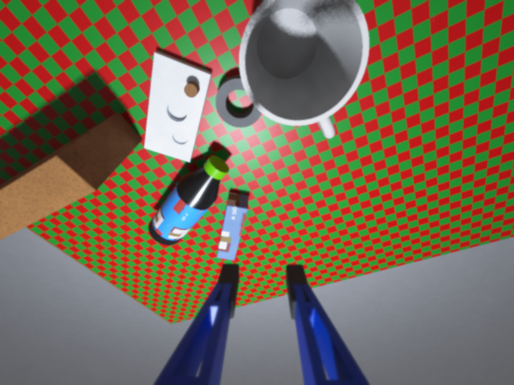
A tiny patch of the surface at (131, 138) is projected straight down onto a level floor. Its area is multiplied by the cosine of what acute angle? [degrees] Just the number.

90

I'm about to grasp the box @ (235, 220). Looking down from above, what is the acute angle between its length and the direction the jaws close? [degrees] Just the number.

77

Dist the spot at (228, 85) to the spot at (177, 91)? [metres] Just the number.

0.060

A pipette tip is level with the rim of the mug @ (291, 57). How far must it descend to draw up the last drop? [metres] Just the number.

0.110

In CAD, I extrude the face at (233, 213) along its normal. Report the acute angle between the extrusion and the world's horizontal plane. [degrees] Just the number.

90

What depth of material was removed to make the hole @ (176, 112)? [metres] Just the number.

0.008

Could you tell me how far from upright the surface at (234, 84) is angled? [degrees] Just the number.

90

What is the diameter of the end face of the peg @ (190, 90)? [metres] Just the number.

0.014

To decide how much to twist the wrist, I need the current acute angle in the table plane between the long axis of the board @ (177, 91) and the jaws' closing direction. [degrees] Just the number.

69

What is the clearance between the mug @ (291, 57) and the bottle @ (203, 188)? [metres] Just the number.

0.109

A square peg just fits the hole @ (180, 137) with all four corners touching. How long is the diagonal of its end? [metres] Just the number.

0.020

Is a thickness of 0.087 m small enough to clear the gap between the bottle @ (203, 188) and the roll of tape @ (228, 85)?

No.

